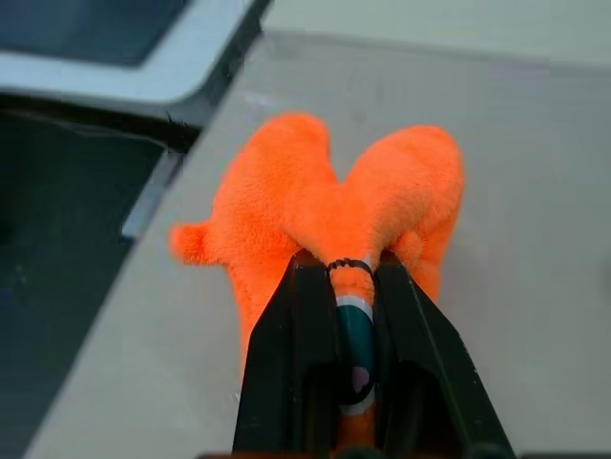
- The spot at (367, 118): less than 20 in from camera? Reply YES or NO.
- YES
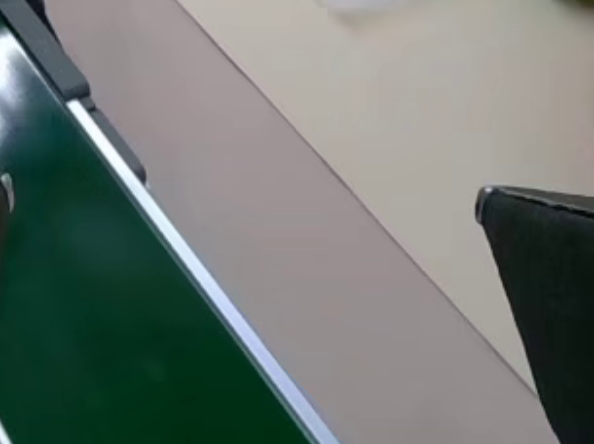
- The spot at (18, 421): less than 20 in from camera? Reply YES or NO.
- YES
